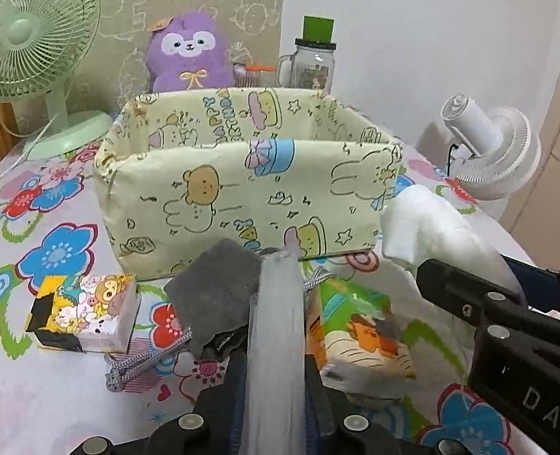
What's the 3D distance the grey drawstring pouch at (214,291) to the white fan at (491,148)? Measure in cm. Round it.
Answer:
78
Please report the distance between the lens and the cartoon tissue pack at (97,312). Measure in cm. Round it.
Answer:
16
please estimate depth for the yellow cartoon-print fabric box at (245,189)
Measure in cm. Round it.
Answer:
18
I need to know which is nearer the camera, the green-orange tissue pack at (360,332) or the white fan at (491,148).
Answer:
green-orange tissue pack
